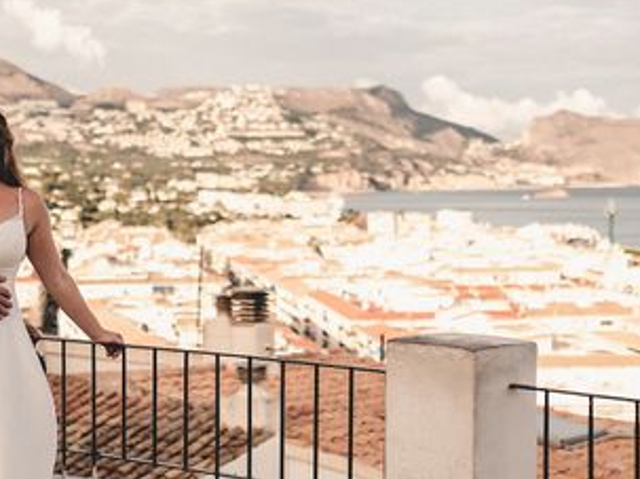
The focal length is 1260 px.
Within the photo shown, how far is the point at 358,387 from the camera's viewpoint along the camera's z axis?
55.6ft

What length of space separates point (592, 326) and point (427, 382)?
4398cm

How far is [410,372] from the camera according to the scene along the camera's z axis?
3995mm

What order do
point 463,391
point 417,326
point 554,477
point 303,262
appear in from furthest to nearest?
point 303,262
point 417,326
point 554,477
point 463,391

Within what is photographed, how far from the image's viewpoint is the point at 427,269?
73.2 m

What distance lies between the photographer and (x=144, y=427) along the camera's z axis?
1351cm

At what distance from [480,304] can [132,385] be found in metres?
33.4

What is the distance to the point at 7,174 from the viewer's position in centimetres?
425

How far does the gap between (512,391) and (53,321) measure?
64.5 ft

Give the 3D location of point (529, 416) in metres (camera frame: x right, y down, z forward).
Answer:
(0.67, 0.57, 4.09)

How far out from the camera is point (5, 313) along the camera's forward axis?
420 cm

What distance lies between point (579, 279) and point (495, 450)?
224ft

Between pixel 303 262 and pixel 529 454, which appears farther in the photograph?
pixel 303 262

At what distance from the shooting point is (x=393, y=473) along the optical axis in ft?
13.3

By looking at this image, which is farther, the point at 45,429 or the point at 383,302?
the point at 383,302

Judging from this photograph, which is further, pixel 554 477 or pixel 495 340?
pixel 554 477

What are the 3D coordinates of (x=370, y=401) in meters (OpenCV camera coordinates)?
(0.63, 2.04, 15.85)

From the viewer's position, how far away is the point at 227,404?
1405 centimetres

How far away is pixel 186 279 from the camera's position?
61.2 m

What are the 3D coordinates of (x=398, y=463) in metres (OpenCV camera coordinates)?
(0.25, 0.72, 4.05)

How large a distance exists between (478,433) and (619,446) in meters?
12.0

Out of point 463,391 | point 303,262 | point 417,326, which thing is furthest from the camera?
point 303,262

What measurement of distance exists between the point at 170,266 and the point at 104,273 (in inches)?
255
